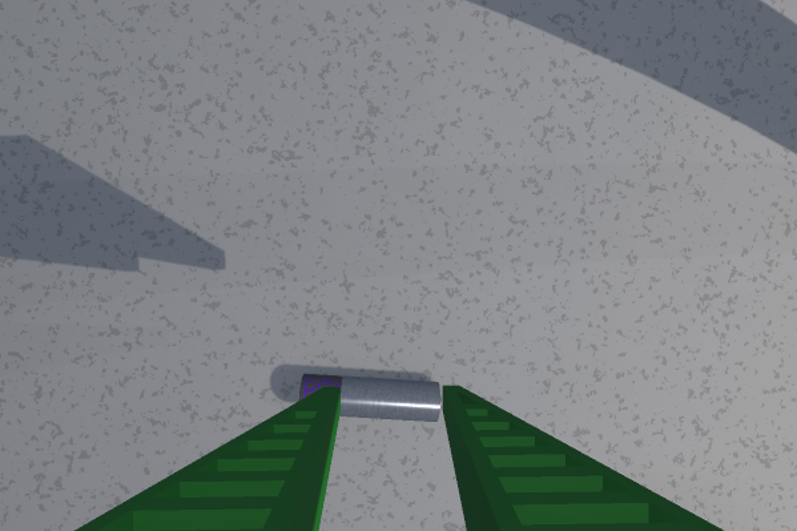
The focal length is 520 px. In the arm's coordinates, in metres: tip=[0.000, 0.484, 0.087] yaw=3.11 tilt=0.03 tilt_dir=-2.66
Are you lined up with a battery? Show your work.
Battery: pixel (379, 397)
Going straight down, the gripper lands at: (385, 322)
Gap right in the image ≈ -0.003 m
Gap up in the image ≈ -0.030 m
Image right, in the arm's axes = (cos(yaw), sin(yaw)) = (cos(3.11), sin(3.11)) = (-1.000, 0.032)
Image up, in the arm's axes = (-sin(yaw), cos(yaw)) = (-0.032, -1.000)
Move = gap right × image right + gap up × image up = -0.003 × (-1.000, 0.032) + (-0.030) × (-0.032, -1.000) = (0.004, 0.030) m
Goal = tip + move = (0.000, 0.484) + (0.004, 0.030) = (0.004, 0.514) m
Length of the move = √(0.004² + 0.030²) = 0.030 m
Lined up (within 0.02 m)? 0.030 ≥ 0.02, so no
